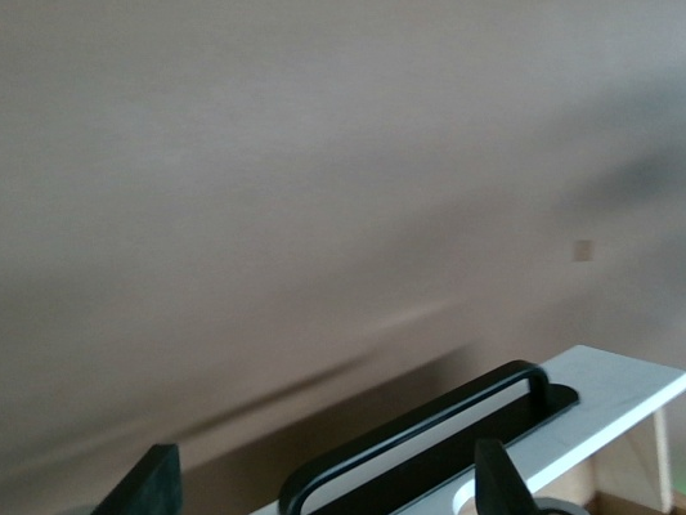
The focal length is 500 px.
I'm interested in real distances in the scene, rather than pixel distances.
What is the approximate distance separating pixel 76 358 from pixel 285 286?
0.142 m

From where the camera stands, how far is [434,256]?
43.5 cm

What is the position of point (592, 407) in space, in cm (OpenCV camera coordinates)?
(14.4, 8.7, 28.0)

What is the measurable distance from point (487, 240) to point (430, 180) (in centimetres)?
8.5

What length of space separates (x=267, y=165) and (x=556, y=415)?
0.248 m

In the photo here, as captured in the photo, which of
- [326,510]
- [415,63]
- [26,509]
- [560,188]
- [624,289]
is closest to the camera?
[326,510]

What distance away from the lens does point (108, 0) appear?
1.000 feet

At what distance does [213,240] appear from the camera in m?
0.346

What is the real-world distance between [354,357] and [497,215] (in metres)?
0.191

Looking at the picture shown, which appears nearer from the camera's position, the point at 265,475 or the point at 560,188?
the point at 265,475

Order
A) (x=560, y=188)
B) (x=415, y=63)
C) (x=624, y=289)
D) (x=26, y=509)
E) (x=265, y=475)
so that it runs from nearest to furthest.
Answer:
(x=26, y=509), (x=265, y=475), (x=415, y=63), (x=560, y=188), (x=624, y=289)

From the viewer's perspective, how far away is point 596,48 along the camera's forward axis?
1.669 feet

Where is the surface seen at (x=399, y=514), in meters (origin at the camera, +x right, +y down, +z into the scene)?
(0.027, 0.122, 0.233)

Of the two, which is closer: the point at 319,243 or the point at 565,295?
the point at 319,243

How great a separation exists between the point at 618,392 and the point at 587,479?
0.106 metres

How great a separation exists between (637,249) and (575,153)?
6.24 inches

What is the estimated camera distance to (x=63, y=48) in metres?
0.296

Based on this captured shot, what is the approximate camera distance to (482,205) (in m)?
0.455

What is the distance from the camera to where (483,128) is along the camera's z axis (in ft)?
1.467

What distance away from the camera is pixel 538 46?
469 mm

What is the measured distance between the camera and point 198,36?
0.330 meters

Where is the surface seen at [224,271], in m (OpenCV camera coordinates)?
(-0.082, 0.010, 0.352)
